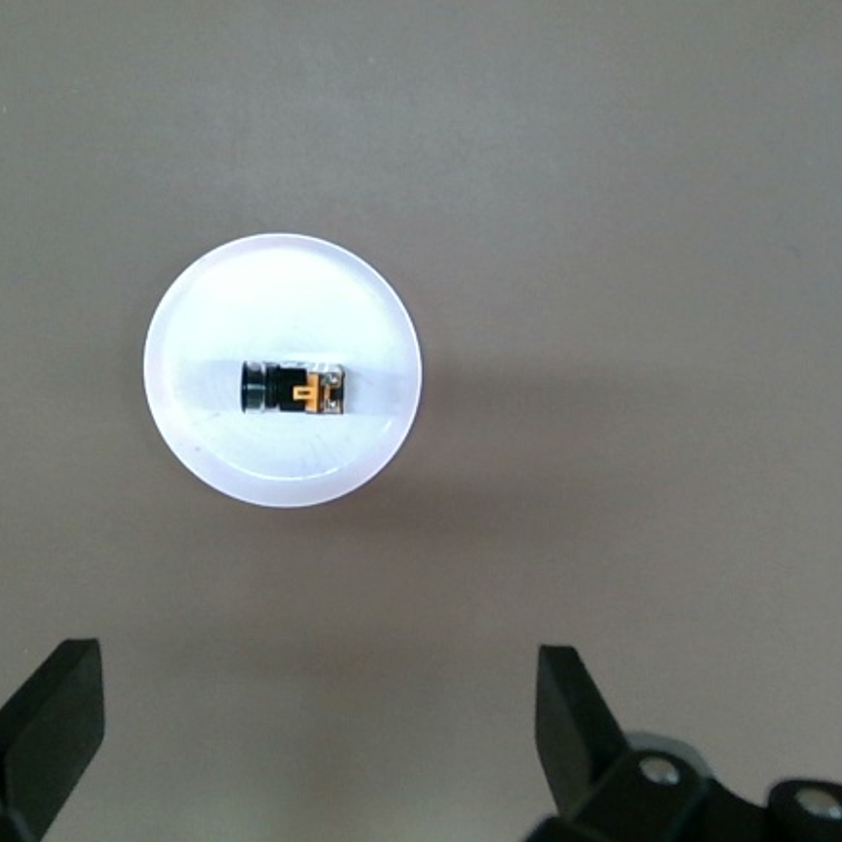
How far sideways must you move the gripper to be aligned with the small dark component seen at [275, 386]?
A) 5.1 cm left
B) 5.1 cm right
A) 5.1 cm left
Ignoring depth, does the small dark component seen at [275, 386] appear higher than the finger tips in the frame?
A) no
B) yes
B) yes
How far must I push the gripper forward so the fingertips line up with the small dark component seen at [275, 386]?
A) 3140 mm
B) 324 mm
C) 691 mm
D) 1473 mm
B) 324 mm
